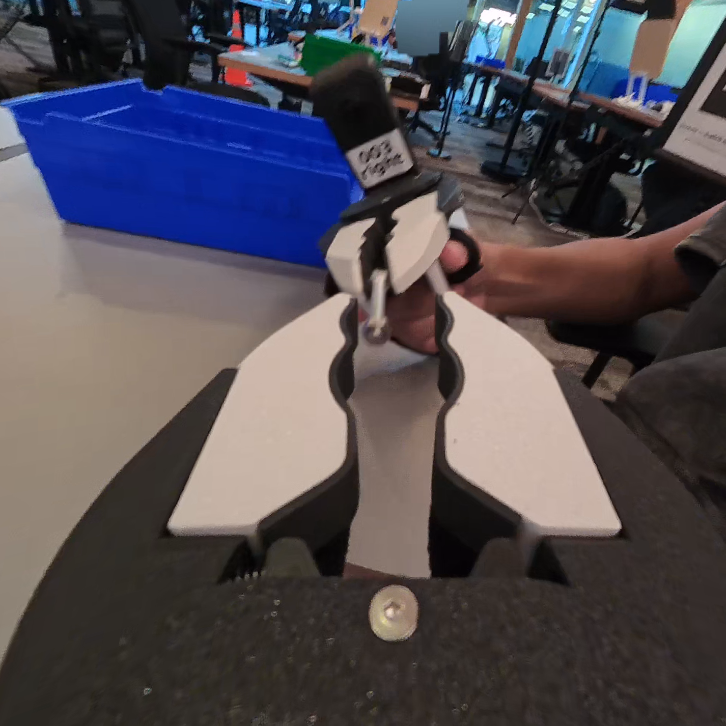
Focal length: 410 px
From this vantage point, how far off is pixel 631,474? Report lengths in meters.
0.068 meters
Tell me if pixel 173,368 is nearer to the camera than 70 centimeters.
yes
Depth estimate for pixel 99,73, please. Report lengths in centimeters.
307.8 centimeters
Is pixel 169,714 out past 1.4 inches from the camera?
yes
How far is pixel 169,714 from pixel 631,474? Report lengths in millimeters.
70 millimeters
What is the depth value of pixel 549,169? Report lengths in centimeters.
301.8 centimeters
